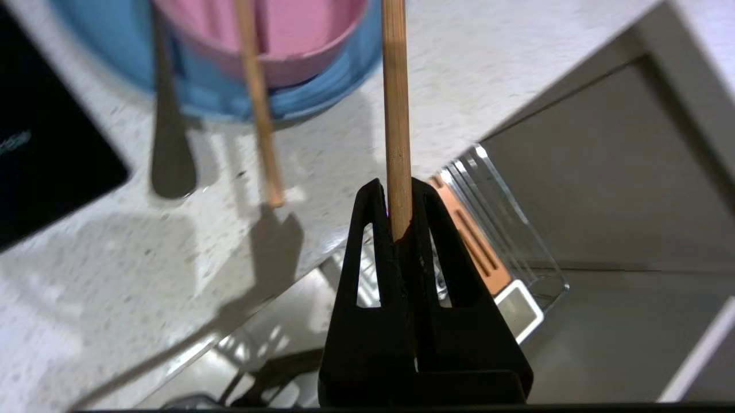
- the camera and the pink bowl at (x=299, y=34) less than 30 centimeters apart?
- yes
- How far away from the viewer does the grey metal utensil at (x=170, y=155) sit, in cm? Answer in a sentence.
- The grey metal utensil at (x=170, y=155) lies at roughly 18.0 centimeters from the camera.
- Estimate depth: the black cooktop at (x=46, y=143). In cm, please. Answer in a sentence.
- The range from the camera to the black cooktop at (x=46, y=143) is 20.3 centimeters.
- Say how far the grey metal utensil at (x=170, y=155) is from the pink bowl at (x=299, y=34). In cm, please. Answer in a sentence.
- A string stretched from the grey metal utensil at (x=170, y=155) to the pink bowl at (x=299, y=34) would measure 11.9 centimeters.
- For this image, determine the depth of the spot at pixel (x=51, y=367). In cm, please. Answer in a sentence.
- The distance between the lens and the spot at pixel (x=51, y=367) is 19.2 centimeters.
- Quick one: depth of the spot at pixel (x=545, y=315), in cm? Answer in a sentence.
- The spot at pixel (x=545, y=315) sits 64.7 centimeters from the camera.
